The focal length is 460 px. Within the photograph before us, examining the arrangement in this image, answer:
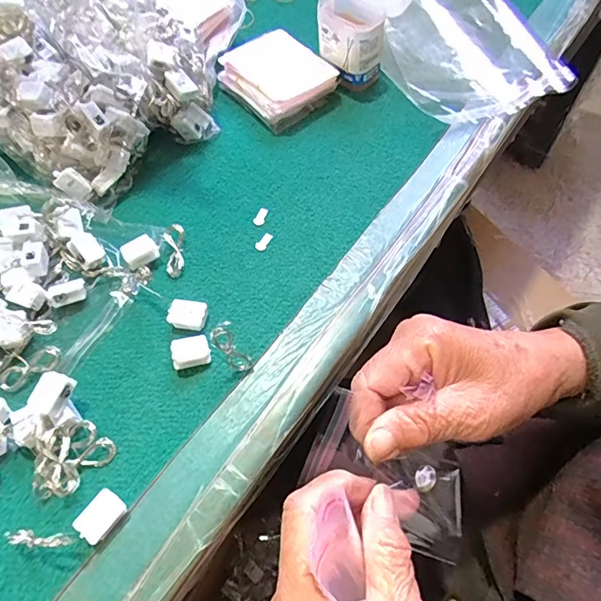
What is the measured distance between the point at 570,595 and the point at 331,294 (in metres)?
0.233

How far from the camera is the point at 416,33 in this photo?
506 millimetres

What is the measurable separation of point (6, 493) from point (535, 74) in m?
0.595

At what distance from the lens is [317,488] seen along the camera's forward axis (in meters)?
0.207

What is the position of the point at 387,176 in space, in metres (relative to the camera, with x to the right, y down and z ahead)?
(0.081, -0.115, 0.424)

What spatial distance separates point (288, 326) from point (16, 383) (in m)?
0.205

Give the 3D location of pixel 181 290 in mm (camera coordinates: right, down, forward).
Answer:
(-98, -8, 374)

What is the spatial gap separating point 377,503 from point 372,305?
0.171 metres

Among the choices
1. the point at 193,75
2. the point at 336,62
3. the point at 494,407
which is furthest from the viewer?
the point at 336,62

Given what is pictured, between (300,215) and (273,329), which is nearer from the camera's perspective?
(273,329)

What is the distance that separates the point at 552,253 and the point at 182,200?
951 millimetres

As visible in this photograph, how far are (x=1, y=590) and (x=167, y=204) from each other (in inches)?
12.05

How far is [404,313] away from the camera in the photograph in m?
0.694

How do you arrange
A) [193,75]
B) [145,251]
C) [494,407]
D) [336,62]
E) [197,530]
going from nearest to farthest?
[494,407] → [197,530] → [145,251] → [193,75] → [336,62]

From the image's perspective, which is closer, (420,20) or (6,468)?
(6,468)

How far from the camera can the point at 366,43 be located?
0.433 m

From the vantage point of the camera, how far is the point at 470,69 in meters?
0.468

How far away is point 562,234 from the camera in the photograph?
3.577 feet

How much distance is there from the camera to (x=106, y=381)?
33.9 cm

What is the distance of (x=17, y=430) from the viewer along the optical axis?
307 mm

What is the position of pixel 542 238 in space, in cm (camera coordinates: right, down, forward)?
(58.3, -14.9, 109.9)

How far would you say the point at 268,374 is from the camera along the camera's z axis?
0.335m
